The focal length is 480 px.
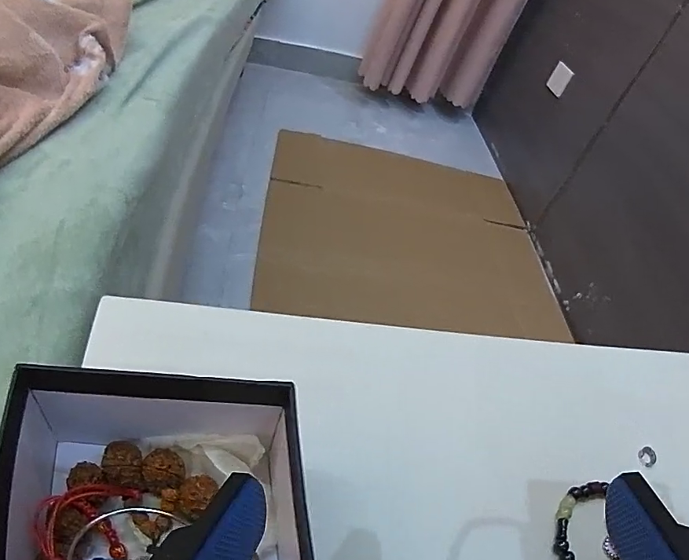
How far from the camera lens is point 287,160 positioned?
1.170 m

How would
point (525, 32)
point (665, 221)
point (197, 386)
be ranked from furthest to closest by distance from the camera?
point (525, 32) > point (665, 221) > point (197, 386)

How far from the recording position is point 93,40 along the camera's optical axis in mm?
374

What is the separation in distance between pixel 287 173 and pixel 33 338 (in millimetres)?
958

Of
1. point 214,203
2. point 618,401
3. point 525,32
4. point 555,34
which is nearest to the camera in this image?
point 618,401

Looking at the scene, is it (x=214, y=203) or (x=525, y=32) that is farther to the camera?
(x=525, y=32)

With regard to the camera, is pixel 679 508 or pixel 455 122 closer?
pixel 679 508

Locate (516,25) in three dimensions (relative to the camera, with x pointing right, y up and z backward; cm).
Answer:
(54.2, 90.0, -143.1)

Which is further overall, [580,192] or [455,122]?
[455,122]

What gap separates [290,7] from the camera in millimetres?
1414

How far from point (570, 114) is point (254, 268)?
86.1 cm

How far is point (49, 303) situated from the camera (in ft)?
0.755

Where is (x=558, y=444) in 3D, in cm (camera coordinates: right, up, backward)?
(12.0, -9.2, -24.3)

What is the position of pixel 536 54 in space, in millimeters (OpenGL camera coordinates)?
(549, 711, -1284)

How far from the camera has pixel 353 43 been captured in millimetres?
1528

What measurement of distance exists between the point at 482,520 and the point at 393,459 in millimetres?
53

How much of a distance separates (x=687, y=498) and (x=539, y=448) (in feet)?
0.398

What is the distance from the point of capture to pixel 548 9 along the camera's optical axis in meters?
1.240

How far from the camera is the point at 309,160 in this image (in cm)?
119.2

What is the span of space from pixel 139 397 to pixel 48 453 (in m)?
0.053

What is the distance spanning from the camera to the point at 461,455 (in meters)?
0.226

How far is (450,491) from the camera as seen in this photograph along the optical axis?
210mm

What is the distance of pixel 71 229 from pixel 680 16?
1.115m
